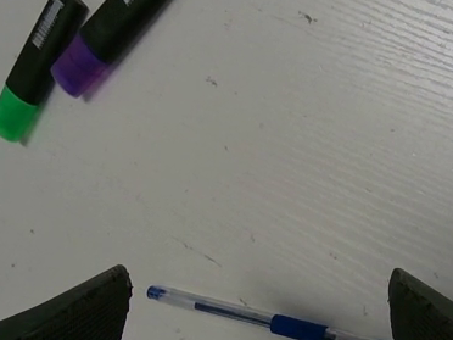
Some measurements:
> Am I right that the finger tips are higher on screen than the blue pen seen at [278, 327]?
Yes.
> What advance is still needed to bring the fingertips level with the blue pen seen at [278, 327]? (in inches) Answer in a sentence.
Depth-wise, along the approach, the blue pen seen at [278, 327] lies in front of the fingers by 1.4 in.
